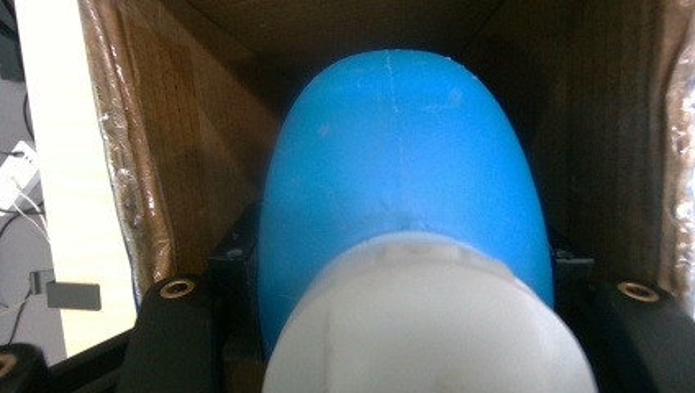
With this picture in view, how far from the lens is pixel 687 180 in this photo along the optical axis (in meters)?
0.056

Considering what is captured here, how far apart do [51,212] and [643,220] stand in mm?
350

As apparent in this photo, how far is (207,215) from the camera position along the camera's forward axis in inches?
3.23

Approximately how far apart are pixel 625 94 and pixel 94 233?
322mm

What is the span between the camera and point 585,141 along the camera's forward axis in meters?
0.077

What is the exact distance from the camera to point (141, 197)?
69 mm

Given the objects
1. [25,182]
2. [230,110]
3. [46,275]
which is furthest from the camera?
[25,182]

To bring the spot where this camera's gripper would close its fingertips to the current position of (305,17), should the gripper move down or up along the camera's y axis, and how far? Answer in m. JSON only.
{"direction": "up", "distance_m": 0.061}

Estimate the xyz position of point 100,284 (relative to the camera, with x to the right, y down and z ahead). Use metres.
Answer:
(-0.191, 0.068, 0.274)

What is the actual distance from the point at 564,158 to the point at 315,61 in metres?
0.101

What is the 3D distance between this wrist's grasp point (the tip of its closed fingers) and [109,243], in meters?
0.249

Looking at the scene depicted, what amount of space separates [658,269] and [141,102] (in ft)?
0.325

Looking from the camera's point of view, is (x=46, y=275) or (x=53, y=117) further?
(x=46, y=275)

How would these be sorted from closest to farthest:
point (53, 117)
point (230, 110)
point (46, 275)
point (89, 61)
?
point (89, 61), point (230, 110), point (53, 117), point (46, 275)

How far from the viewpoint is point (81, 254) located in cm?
27.3

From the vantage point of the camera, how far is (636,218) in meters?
0.064

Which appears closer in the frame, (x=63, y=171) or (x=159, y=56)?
(x=159, y=56)

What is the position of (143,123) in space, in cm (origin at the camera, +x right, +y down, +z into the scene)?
(-4.0, -1.4, 7.0)

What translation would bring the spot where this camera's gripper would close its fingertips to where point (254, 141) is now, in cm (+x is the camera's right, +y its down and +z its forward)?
(-4.0, -2.5, 0.4)

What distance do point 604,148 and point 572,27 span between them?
30 millimetres

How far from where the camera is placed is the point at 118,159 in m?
0.067

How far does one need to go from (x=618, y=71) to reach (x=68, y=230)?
340mm

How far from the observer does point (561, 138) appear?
3.45 inches

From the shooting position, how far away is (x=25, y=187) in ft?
3.123

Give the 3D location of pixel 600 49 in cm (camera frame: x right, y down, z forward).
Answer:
(5.1, -2.9, 7.0)

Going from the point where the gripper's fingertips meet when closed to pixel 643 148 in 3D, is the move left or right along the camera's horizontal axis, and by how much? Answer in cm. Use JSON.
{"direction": "right", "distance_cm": 4.1}

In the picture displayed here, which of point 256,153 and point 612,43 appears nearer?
point 612,43
